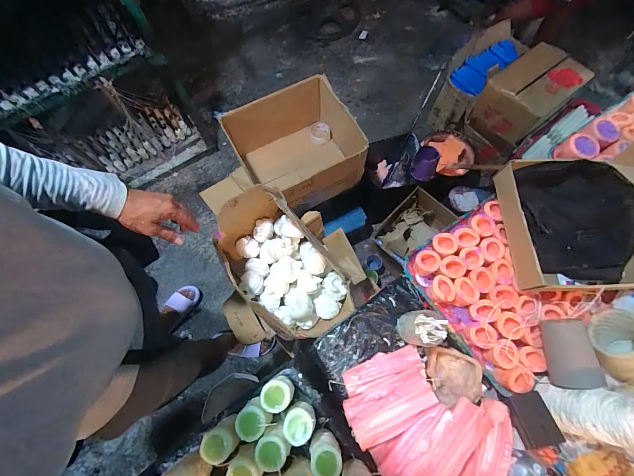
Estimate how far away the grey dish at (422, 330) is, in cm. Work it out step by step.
Edge pixels: (396, 328), (447, 328)
Physical size ≈ 10.2 cm
Apparent size = 447 − 396 = 51 px
Focal length ≈ 300 px
Depth = focal length × physical size / apparent size = 300 × 10.2 / 51 = 60.0 cm
